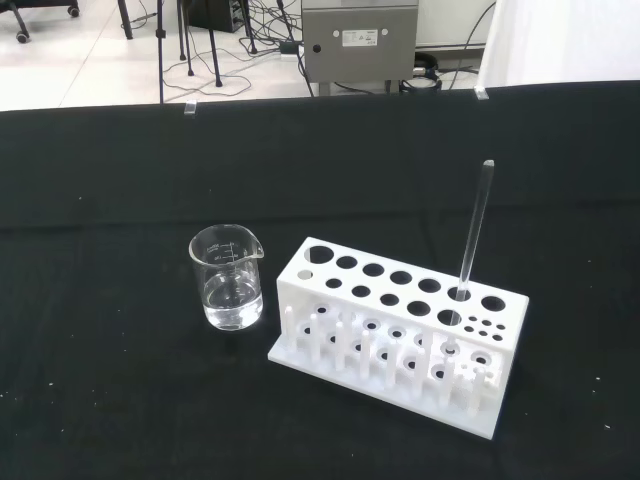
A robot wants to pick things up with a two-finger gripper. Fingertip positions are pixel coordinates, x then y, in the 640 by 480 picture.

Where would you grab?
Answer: [[184, 272], [270, 257]]

